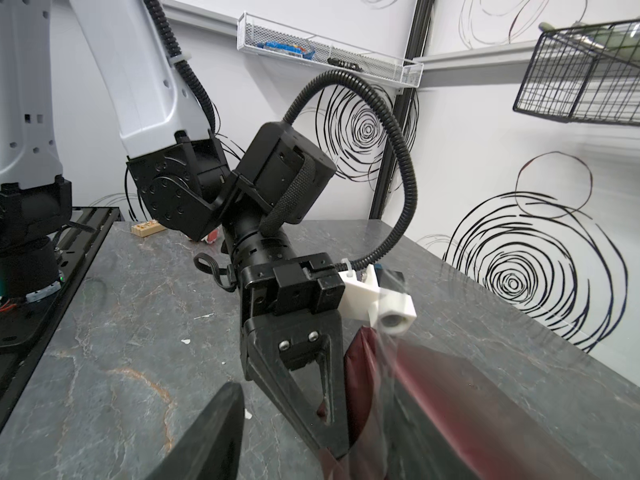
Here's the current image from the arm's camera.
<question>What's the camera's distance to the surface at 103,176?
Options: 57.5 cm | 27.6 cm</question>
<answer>57.5 cm</answer>
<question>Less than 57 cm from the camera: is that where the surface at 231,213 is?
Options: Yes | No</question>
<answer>Yes</answer>
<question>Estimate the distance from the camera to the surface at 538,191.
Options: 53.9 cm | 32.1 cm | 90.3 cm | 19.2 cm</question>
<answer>53.9 cm</answer>
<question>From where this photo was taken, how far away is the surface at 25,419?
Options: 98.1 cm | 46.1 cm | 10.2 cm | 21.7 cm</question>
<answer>21.7 cm</answer>
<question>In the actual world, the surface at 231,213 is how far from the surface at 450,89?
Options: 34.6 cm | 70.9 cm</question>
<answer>70.9 cm</answer>
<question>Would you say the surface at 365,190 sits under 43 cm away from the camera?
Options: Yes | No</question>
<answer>No</answer>
